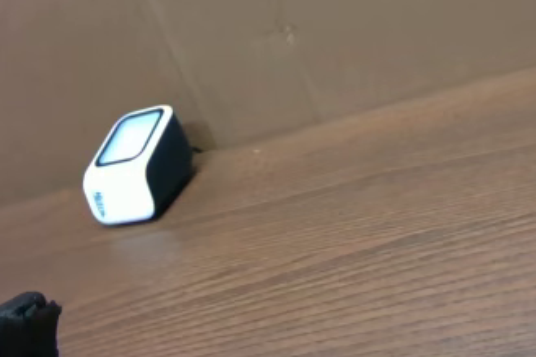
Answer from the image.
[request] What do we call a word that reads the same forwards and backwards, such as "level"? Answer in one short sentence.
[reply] A word like that is called a palindrome.
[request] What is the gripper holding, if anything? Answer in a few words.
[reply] Nothing that can be seen.
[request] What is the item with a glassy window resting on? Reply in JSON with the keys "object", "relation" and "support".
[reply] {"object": "white and black device", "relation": "on", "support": "brown wood-grain surface"}
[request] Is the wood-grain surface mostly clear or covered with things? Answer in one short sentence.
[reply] The surface is mostly clear.
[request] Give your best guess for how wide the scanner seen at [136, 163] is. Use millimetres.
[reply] 140 mm.
